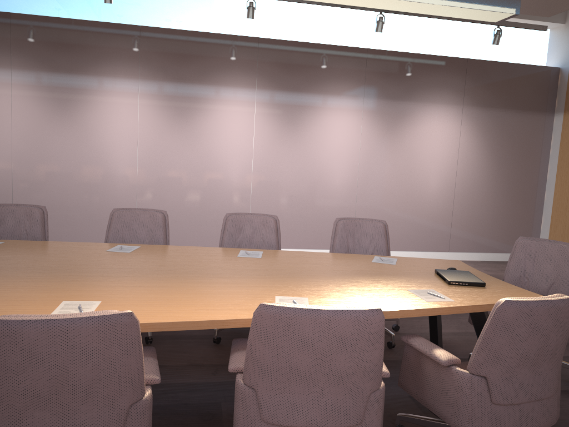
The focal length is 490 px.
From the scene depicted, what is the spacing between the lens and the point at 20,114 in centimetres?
629

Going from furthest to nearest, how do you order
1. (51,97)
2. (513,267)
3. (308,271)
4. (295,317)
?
(51,97) → (513,267) → (308,271) → (295,317)

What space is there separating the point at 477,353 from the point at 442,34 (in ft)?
21.5

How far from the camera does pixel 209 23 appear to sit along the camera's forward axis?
22.6ft

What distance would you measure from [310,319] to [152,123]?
544cm

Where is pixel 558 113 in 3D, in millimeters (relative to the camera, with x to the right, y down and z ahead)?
(4208, -1539, 7561)

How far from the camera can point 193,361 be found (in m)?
3.47

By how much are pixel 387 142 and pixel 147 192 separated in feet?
11.5

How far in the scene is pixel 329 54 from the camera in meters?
6.91

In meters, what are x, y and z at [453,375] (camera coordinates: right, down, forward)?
(0.74, 0.71, 2.16)

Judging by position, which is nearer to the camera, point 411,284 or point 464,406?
point 464,406

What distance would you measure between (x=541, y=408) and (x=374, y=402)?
84cm

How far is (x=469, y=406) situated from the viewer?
83.1 inches

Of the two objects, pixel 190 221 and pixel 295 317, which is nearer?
pixel 295 317

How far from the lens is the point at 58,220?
6541 millimetres

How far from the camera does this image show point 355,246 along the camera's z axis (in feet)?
14.2

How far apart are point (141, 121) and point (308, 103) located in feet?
7.52

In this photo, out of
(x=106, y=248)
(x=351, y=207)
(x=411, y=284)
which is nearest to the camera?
(x=411, y=284)

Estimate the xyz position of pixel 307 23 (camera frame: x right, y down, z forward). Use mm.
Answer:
(325, -2749, 7118)

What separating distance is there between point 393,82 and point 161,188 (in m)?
3.63

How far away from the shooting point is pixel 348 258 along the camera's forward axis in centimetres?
363

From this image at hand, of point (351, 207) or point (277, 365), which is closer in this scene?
point (277, 365)

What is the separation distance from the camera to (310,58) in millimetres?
6864
